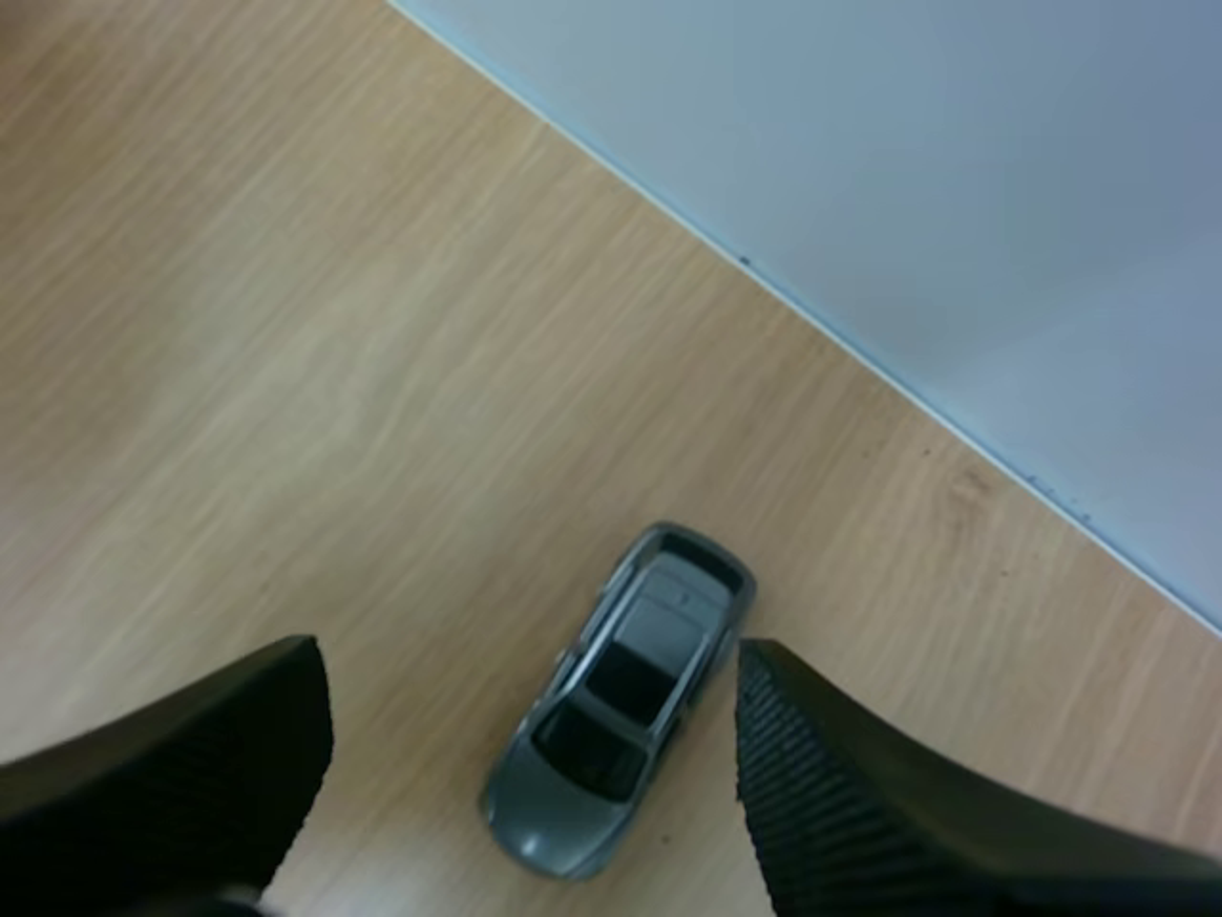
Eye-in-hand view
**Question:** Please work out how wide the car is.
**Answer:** about 0.025 meters

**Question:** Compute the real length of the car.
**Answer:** about 0.067 meters

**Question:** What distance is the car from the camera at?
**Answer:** about 0.129 meters

